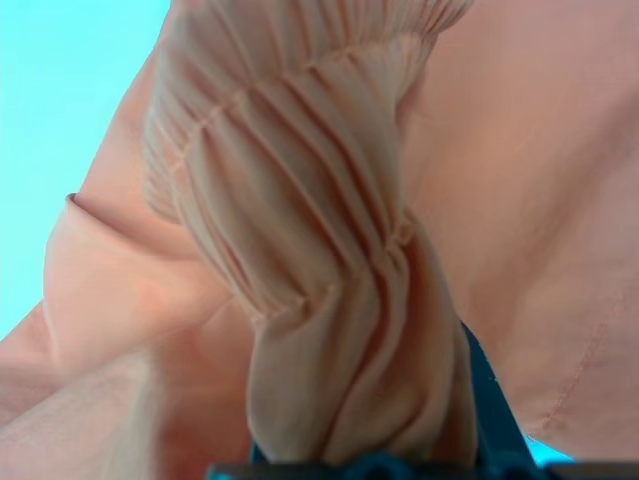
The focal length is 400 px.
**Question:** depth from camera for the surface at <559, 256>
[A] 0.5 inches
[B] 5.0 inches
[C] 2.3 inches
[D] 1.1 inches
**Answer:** [B] 5.0 inches

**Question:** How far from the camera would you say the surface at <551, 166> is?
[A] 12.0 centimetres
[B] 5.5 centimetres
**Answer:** [A] 12.0 centimetres

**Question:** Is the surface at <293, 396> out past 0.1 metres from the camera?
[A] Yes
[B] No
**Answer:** [B] No

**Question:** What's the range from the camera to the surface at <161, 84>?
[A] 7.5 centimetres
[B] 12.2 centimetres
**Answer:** [A] 7.5 centimetres

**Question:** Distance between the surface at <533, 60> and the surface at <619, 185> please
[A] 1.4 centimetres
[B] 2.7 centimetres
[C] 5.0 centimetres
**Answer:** [C] 5.0 centimetres

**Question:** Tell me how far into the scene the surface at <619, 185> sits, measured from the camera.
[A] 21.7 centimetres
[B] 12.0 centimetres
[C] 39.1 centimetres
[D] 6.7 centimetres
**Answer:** [B] 12.0 centimetres

